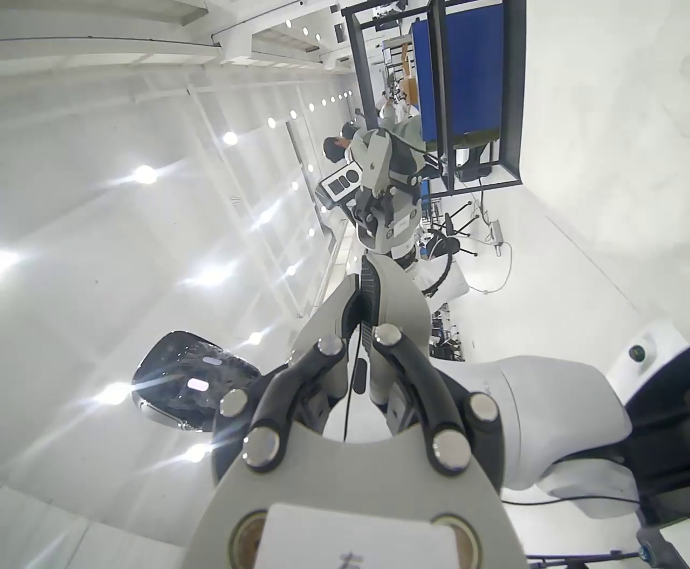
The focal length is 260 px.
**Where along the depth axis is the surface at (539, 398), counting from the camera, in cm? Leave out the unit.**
42.7

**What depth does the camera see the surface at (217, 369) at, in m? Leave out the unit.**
0.502

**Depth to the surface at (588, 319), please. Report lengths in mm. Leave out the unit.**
1400

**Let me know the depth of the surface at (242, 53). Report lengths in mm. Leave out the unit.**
3600

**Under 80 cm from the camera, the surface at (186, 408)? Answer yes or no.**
yes

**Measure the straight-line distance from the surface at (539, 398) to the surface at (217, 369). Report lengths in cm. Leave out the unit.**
59.9

